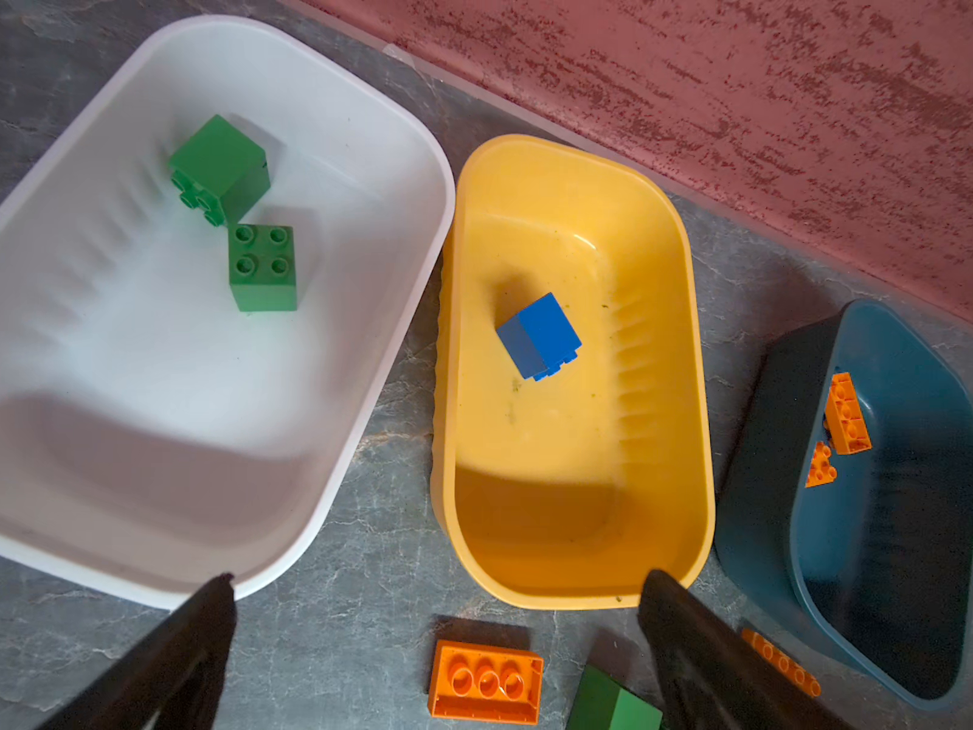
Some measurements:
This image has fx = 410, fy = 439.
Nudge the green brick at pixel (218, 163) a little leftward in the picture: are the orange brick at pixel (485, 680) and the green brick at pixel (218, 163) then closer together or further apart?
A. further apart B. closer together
A.

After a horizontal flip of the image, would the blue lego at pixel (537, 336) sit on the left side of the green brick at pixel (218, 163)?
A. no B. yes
B.

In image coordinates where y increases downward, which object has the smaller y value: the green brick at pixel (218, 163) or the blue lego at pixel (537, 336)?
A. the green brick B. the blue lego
A.

